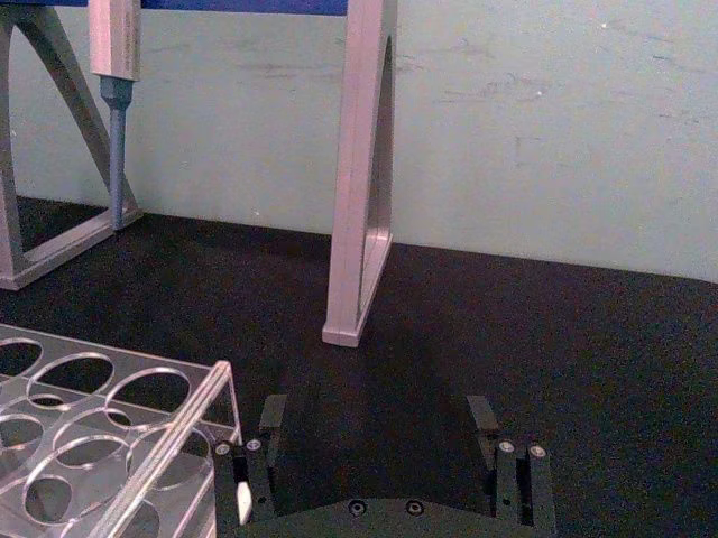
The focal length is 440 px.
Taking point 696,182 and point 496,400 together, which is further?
point 696,182

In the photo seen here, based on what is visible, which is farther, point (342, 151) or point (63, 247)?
point (63, 247)

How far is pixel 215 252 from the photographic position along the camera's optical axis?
0.423 meters

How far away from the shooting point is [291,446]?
0.778ft

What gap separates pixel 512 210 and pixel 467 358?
181 mm

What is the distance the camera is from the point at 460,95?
1.251 feet

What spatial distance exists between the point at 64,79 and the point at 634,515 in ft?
1.653

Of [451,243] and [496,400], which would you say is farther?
[451,243]

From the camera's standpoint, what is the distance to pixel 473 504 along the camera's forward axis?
0.212 metres

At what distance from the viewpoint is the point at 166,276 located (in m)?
0.383

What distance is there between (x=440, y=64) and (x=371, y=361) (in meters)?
0.255

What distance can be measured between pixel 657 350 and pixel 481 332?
0.127m

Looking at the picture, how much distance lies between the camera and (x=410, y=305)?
35.7 cm

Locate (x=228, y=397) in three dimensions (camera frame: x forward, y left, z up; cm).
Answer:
(18.2, 5.3, -5.3)

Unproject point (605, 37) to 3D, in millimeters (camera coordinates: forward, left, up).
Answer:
(340, -193, 180)

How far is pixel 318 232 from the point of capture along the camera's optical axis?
0.481 meters

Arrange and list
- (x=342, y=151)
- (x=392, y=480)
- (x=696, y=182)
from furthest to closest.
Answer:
(x=696, y=182) → (x=342, y=151) → (x=392, y=480)

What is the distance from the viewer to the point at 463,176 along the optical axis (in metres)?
0.414

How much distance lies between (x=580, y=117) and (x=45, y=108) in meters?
0.540

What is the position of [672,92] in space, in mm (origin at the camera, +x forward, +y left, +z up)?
(348, -252, 141)

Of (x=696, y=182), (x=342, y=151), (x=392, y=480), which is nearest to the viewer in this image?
(x=392, y=480)

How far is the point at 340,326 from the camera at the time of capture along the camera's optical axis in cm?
30.6

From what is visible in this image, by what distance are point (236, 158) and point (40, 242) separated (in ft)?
0.684
